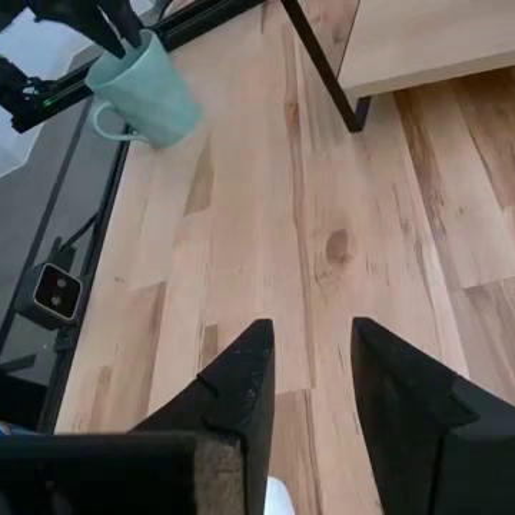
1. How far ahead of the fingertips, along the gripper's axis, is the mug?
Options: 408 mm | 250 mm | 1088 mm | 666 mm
408 mm
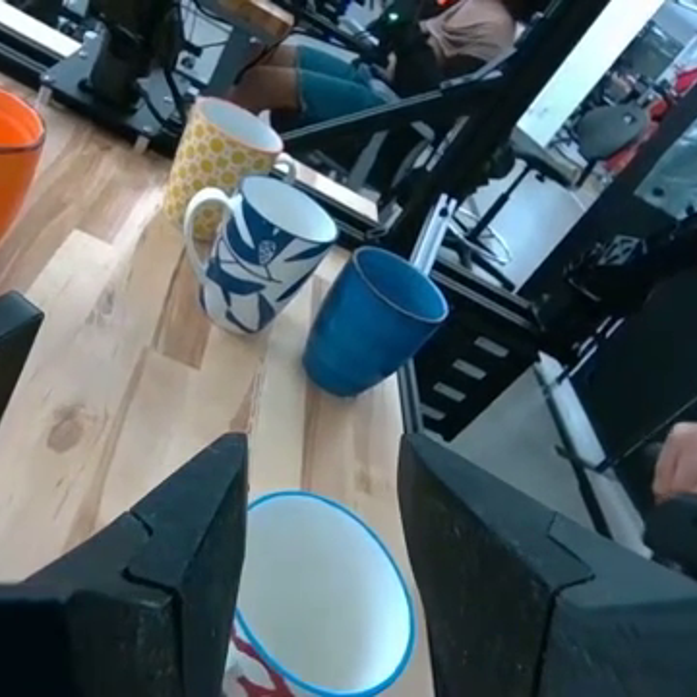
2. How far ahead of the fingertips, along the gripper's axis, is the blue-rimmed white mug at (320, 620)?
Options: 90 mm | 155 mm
90 mm
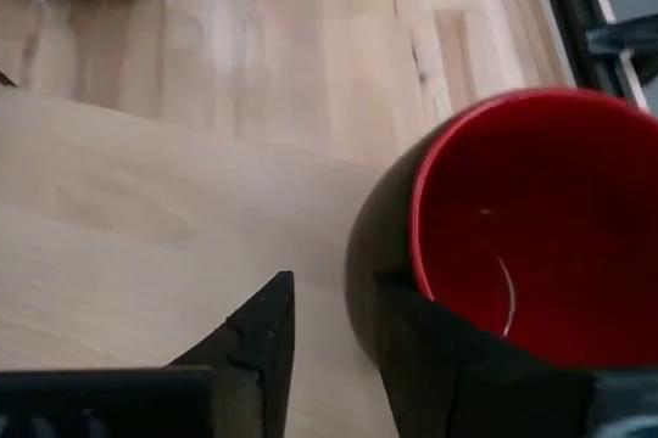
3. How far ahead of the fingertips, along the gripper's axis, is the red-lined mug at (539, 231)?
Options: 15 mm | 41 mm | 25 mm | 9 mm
41 mm
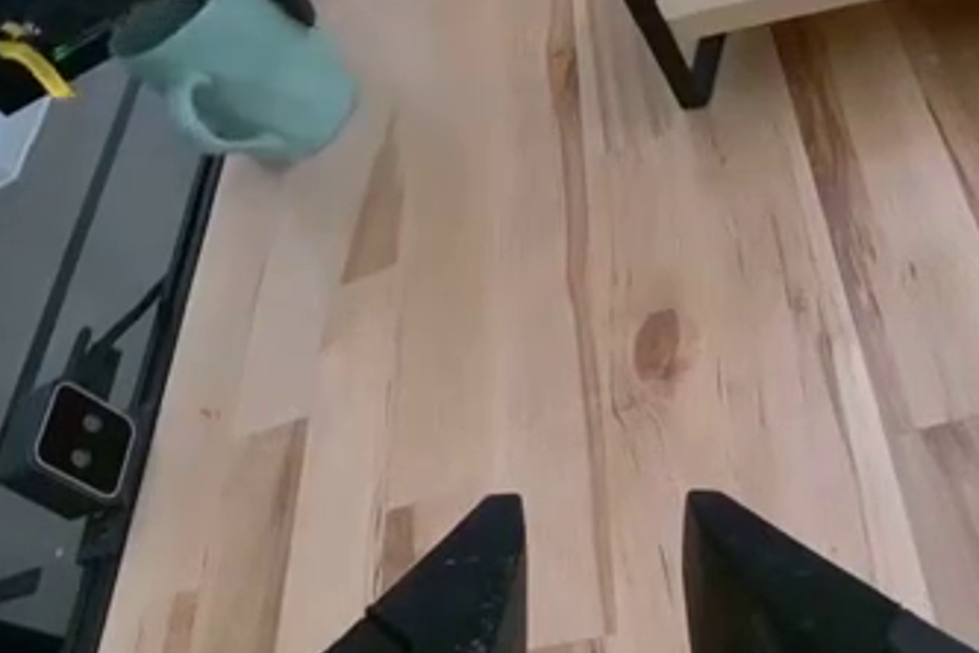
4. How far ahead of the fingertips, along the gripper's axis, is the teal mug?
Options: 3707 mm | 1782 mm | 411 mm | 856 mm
411 mm
